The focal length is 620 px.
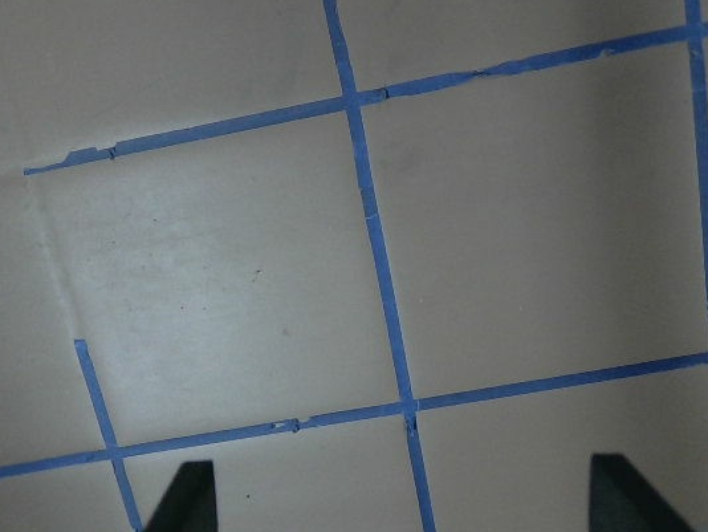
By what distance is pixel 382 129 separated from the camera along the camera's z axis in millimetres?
438

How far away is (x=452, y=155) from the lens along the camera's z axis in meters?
0.441

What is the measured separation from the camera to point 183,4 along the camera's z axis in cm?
42.1

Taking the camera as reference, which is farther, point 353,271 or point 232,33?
point 353,271

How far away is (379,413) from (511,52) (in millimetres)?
288

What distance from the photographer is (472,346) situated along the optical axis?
47.8cm

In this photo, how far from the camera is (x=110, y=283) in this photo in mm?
475

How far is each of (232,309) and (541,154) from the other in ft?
0.843

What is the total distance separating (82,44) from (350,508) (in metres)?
0.414

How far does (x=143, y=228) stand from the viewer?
1.520 feet

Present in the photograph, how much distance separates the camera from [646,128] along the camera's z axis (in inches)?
16.95

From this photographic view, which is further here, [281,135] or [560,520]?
[560,520]

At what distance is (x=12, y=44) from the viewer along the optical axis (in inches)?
17.01

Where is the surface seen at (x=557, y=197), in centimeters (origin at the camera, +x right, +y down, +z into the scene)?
(14.7, -5.0, 44.5)

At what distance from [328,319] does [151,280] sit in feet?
0.454

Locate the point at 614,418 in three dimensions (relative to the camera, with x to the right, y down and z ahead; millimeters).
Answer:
(205, 120, 488)

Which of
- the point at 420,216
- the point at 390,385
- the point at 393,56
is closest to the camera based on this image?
the point at 393,56

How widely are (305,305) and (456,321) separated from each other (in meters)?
0.116

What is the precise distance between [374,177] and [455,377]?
0.169 m

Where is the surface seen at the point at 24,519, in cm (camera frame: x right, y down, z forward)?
(-28.4, 21.8, 53.4)

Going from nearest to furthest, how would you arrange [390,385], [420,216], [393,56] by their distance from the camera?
[393,56]
[420,216]
[390,385]

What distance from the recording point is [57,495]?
52.7cm

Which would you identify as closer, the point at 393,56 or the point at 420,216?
the point at 393,56
